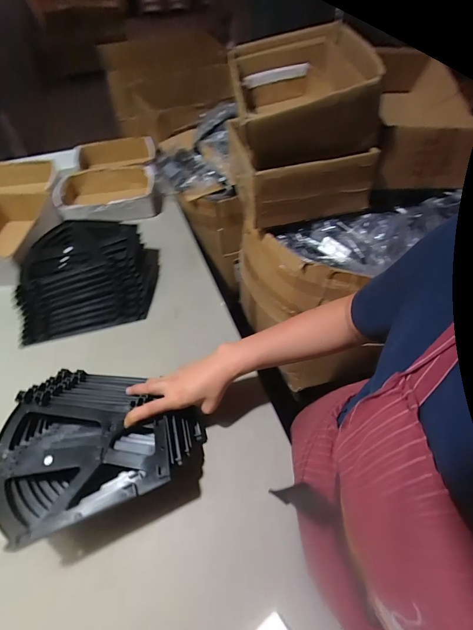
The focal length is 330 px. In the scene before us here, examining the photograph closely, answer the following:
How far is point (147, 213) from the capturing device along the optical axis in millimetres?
891

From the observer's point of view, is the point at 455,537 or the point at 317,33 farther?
the point at 317,33

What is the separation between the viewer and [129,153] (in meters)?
1.133

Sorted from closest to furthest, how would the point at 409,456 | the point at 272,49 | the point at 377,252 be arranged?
the point at 409,456 < the point at 377,252 < the point at 272,49

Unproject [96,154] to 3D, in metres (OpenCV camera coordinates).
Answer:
(-0.476, -0.544, 1.120)

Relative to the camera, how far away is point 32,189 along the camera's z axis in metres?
1.032

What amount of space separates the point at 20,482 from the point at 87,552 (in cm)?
13.6

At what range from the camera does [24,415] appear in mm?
517

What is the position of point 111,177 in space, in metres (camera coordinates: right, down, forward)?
(-0.368, -0.406, 0.972)

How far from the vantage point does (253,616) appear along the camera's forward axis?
0.499 meters

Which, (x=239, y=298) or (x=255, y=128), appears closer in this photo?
(x=255, y=128)

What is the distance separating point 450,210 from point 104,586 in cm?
93.6

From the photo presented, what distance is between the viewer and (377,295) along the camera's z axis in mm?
394

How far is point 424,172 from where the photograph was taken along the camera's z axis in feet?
2.271

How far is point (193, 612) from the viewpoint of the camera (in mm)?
497

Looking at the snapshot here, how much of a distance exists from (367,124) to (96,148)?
0.879m

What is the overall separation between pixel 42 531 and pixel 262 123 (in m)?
0.653

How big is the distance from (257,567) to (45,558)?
0.327 meters

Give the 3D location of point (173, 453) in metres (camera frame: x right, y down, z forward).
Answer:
(-0.091, 0.200, 0.475)

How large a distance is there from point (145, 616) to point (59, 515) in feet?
0.743

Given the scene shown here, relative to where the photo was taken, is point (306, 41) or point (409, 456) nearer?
point (409, 456)

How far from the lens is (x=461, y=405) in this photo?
0.252 m

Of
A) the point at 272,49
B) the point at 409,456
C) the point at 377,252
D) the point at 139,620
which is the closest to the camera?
the point at 409,456
